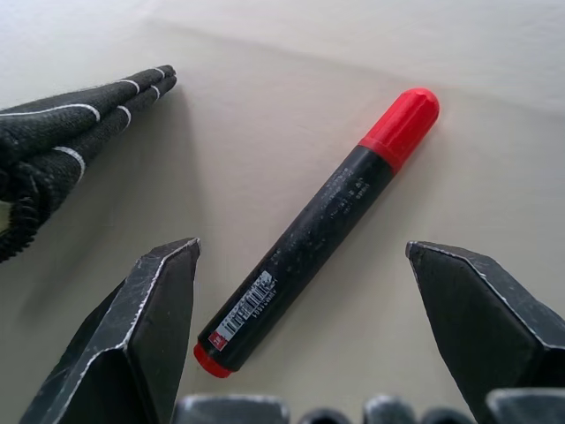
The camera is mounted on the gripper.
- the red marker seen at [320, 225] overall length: 0.12 meters
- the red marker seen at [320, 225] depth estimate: 0.12 meters
